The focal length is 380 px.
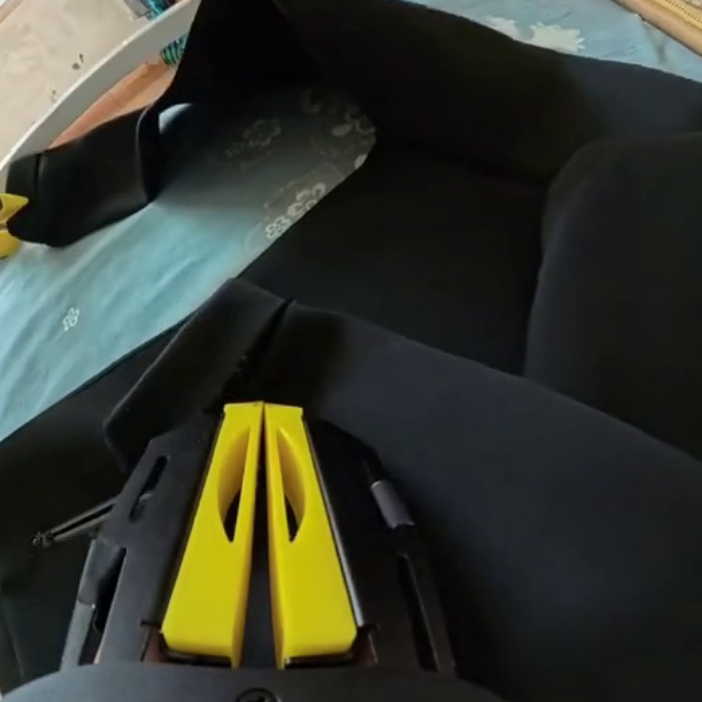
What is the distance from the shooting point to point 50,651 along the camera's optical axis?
163mm

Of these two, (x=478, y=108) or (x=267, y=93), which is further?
(x=267, y=93)

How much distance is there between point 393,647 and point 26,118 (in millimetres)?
3150

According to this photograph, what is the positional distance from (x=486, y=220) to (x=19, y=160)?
50.3 centimetres

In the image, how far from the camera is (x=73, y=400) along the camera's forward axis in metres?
0.224

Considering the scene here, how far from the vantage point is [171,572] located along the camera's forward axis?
5.6 cm

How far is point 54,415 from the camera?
0.219 metres

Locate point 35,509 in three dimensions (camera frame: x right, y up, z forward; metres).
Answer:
(-0.248, -0.120, 0.209)

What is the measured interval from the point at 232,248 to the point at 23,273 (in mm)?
347

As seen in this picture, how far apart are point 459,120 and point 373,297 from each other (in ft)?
0.416

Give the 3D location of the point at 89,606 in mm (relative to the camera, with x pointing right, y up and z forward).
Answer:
(-46, -46, 46)

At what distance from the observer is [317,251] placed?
24.0 cm

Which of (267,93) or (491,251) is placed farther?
(267,93)

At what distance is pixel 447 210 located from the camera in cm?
22.7

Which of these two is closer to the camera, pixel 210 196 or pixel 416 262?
pixel 416 262

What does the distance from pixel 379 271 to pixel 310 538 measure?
0.572 feet

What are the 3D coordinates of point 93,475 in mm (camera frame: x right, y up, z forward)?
(-181, -85, 213)

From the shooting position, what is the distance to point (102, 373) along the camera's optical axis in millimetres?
230

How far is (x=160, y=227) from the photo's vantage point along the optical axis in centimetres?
30.7

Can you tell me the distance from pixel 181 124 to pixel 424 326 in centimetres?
36.8

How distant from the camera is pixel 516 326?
193 millimetres
